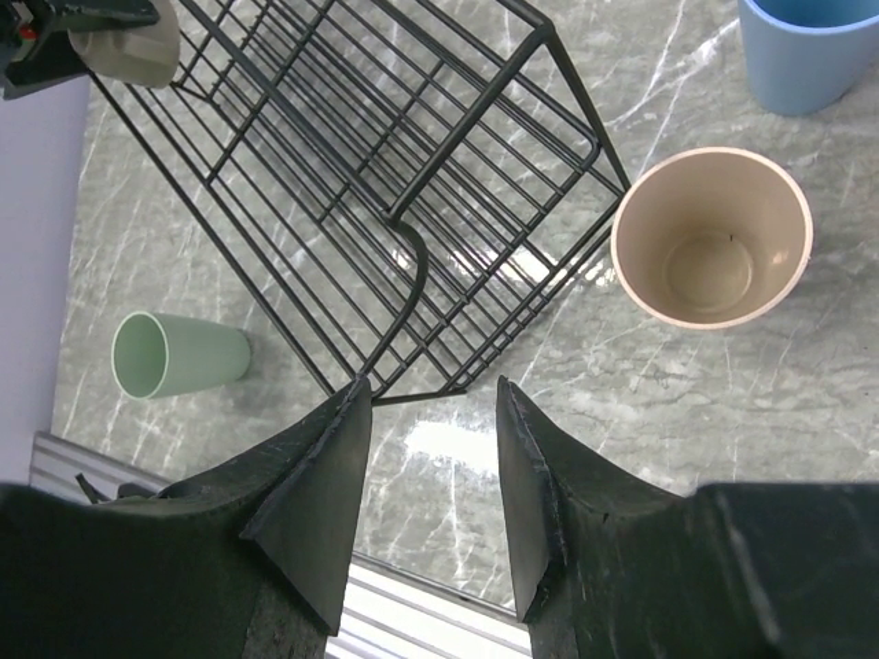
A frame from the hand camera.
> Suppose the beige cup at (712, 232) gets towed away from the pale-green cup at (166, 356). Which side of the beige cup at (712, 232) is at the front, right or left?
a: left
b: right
b: right
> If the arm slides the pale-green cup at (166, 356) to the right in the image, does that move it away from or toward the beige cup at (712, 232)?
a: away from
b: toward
b: toward
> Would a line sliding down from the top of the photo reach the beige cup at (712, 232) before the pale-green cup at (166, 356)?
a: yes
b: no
a: yes
